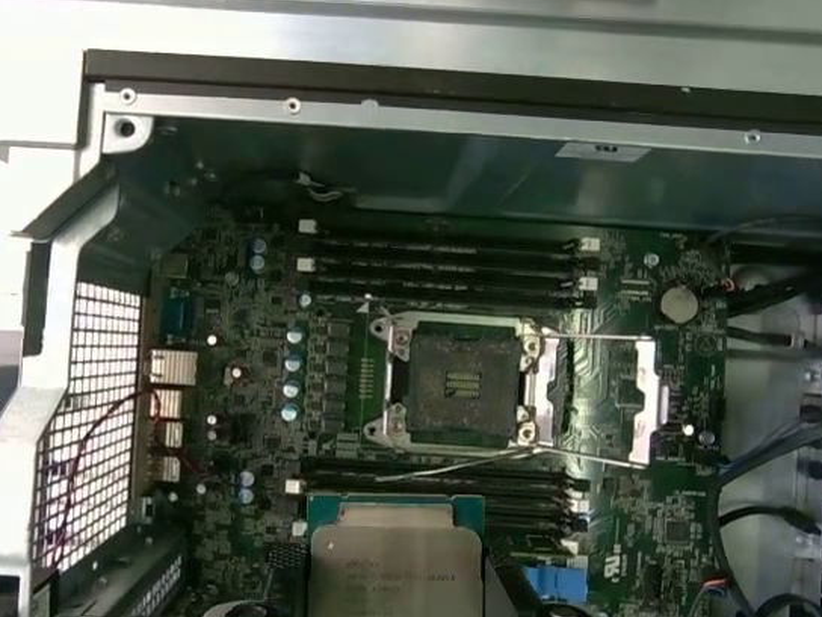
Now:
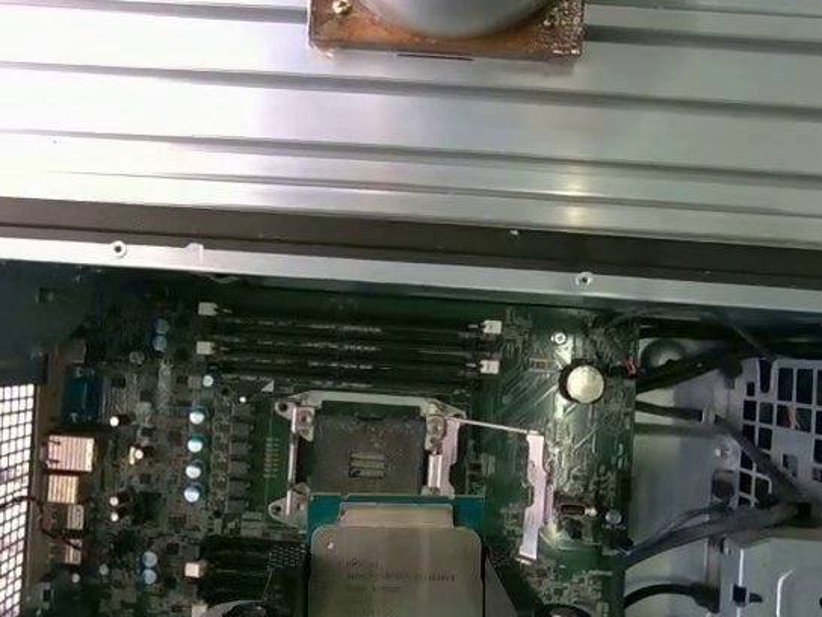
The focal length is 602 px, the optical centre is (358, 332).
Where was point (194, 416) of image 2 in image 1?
[291, 335]
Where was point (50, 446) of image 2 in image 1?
[153, 361]
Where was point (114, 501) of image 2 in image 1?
[211, 420]
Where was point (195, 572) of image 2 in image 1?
[296, 488]
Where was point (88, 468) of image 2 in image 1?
[191, 381]
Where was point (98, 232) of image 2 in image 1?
[273, 88]
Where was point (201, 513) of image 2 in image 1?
[296, 434]
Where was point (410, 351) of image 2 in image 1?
[504, 272]
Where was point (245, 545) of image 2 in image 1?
[340, 465]
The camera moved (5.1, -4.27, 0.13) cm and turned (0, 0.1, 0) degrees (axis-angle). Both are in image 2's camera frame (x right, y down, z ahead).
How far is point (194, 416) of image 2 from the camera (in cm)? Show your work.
Same point in image 1: (291, 335)
Lens distortion: small
Corrected for the turn = (291, 335) rotated by (0, -0.1, 0) degrees = (290, 335)
Parallax in x = 290 - 194 = 96 px
Pixels from centre = 290 - 358 = -68 px
Depth = (focal length * move right - pixels from centre * move ahead) / parallax = (602 * 5.1 - (-68) * 0.13) / 96 = (3070.2 - (-8.84)) / 96 = 3079.04 / 96 = 32.1 cm
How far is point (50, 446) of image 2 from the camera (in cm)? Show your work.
Same point in image 1: (153, 361)
Lens distortion: small
Corrected for the turn = (153, 361) rotated by (0, -0.1, 0) degrees = (152, 361)
Parallax in x = 152 - 50 = 102 px
Pixels from centre = 152 - 358 = -206 px
Depth = (focal length * move right - pixels from centre * move ahead) / parallax = (602 * 5.1 - (-206) * 0.13) / 102 = (3070.2 - (-26.78)) / 102 = 3096.98 / 102 = 30.4 cm
